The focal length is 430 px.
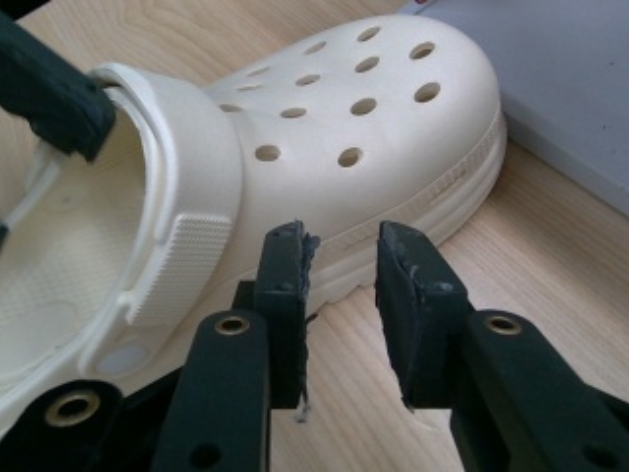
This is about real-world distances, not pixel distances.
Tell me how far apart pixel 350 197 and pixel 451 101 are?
0.047m

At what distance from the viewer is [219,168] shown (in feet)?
0.358

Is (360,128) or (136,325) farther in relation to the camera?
(360,128)

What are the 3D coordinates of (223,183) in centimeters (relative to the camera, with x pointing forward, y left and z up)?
(11.0, 2.3, 1.3)

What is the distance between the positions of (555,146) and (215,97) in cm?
14.5

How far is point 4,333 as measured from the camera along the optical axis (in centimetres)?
16.3

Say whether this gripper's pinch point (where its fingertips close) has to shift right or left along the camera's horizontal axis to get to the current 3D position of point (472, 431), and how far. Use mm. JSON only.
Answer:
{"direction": "right", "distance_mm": 19}

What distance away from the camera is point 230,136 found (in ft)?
0.384

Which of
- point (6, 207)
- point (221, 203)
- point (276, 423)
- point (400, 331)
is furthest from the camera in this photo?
point (6, 207)

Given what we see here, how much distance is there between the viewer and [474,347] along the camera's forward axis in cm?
6.9

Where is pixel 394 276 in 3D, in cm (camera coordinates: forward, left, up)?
(8.8, -1.6, -0.8)

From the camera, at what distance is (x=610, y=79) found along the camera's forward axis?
198 mm

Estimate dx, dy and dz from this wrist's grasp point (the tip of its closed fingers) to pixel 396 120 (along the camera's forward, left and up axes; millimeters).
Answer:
(27, -20, 44)

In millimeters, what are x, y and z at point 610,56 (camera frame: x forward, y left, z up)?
(204, -141, 86)

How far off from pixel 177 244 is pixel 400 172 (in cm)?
7.5

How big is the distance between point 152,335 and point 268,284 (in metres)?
0.055

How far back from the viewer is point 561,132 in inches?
7.43

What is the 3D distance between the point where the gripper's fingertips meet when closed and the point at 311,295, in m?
0.059

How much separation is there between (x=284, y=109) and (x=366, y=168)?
0.115 feet

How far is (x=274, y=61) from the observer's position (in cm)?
17.2

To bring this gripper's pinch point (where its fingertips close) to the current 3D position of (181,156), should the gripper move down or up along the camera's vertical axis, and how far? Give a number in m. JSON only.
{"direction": "up", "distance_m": 0.026}

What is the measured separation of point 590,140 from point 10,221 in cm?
24.1

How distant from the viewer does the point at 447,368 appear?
0.256 ft

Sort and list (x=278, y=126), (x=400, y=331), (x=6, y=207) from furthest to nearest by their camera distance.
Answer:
(x=6, y=207) > (x=278, y=126) > (x=400, y=331)

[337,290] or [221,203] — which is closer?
[221,203]

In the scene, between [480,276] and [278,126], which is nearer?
[278,126]

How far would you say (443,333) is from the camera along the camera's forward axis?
0.076m
